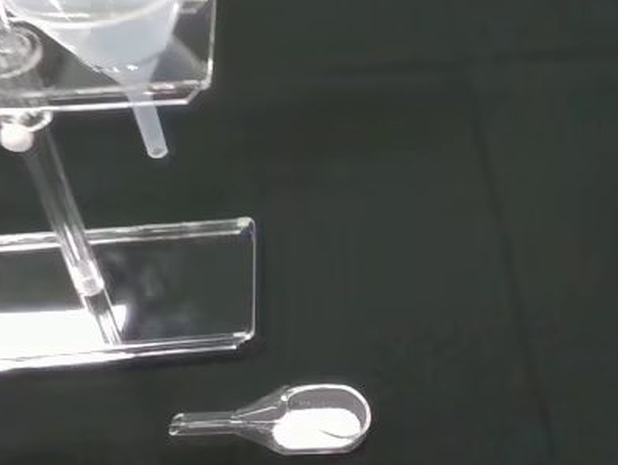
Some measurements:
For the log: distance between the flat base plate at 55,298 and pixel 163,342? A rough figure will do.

8 centimetres.

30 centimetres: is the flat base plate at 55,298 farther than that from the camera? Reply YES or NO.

YES.

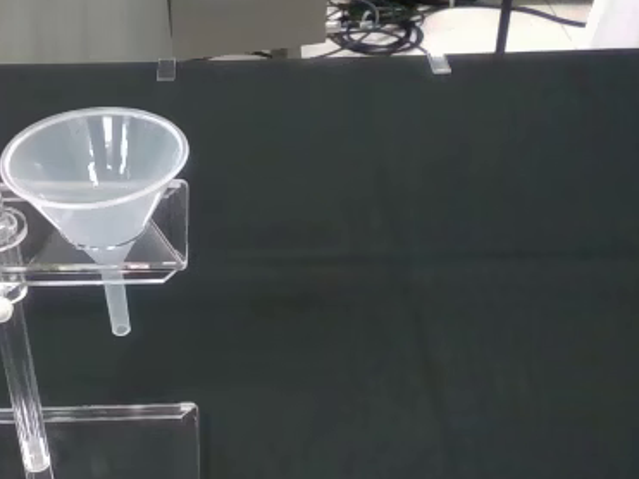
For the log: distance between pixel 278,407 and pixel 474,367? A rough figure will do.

14 centimetres.

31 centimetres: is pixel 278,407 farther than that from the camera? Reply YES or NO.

YES.

